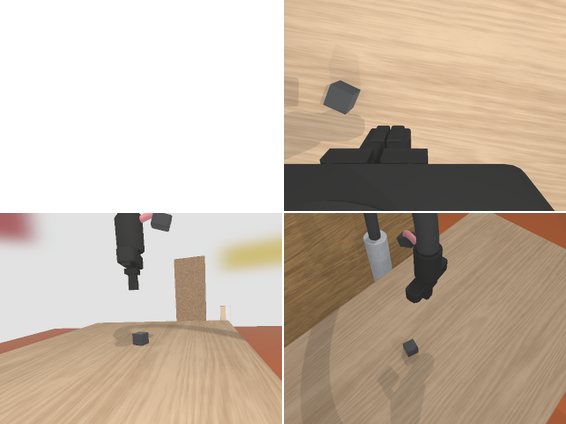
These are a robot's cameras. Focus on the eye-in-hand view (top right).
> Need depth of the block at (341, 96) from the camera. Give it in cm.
about 23.6 centimetres
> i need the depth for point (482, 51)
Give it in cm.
about 24.9 centimetres
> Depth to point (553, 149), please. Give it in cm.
about 30.2 centimetres
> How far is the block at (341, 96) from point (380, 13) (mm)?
about 122 millimetres
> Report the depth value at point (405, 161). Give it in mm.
about 81 millimetres
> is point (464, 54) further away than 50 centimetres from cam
nope
